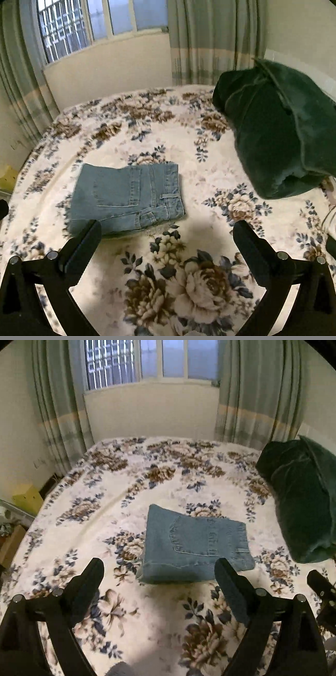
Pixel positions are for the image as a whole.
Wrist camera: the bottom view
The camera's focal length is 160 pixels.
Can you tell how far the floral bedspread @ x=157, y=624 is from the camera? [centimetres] 33.5
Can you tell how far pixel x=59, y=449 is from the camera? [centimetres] 131.3
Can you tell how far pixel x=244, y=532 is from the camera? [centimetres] 43.5
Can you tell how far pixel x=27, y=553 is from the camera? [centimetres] 45.3
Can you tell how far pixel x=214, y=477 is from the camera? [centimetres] 77.8
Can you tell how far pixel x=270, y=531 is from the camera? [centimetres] 56.1
